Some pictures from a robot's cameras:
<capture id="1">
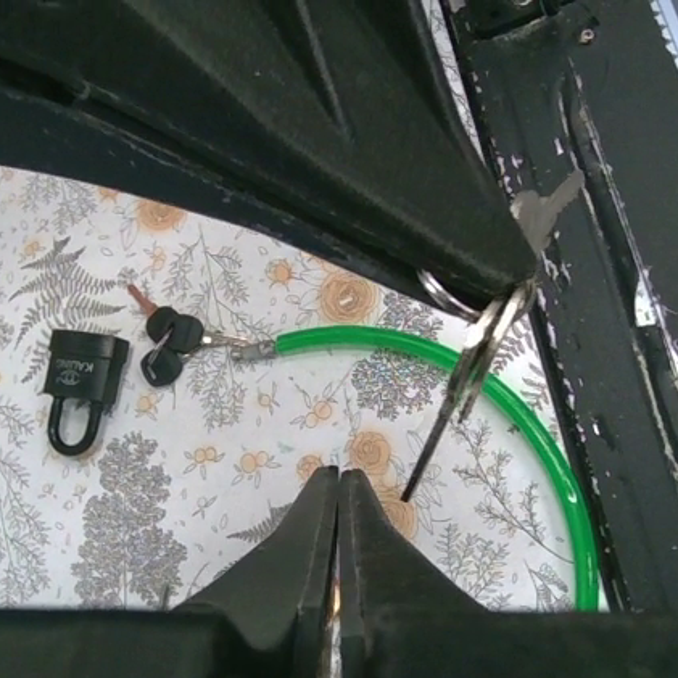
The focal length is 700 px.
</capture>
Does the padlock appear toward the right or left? left
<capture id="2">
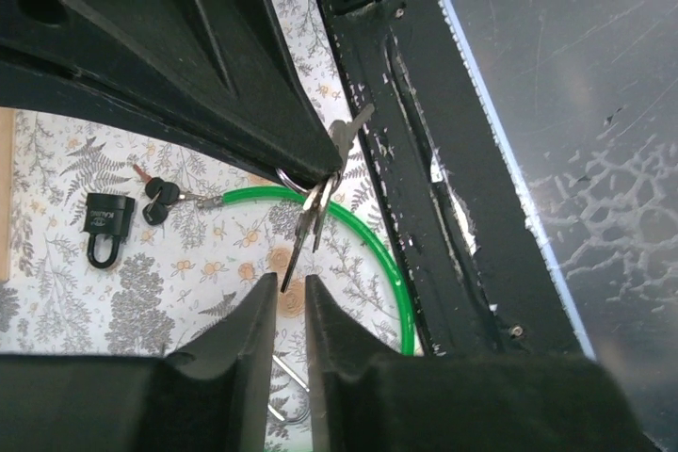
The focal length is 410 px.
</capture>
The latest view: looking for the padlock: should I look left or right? left
